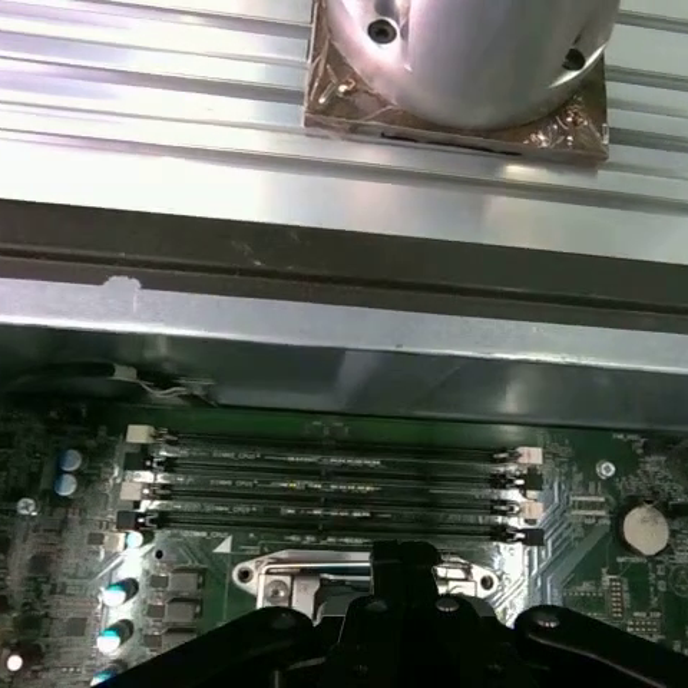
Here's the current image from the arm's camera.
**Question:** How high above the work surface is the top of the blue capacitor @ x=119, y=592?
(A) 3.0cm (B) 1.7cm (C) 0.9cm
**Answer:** (A)

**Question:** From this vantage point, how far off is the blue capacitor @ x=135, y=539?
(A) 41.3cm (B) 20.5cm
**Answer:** (B)

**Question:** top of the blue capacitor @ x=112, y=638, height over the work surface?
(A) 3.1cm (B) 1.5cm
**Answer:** (A)

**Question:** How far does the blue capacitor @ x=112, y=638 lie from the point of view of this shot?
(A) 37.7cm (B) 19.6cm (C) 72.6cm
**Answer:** (B)

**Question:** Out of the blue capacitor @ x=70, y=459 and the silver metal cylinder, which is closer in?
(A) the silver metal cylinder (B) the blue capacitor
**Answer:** (B)

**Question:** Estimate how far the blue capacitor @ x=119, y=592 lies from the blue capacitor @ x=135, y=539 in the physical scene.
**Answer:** 1.8cm.

